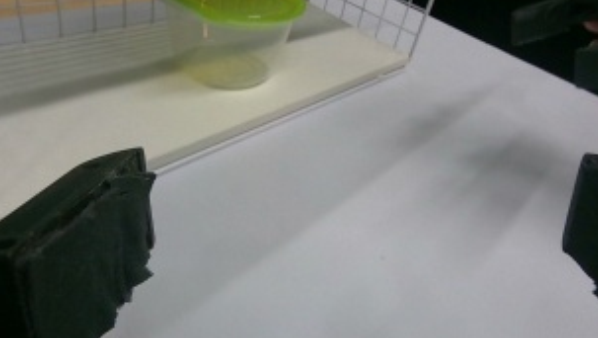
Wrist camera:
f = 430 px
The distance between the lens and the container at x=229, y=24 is 11 inches.
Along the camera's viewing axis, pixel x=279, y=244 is 9 inches out.
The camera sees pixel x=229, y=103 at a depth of 12 inches.
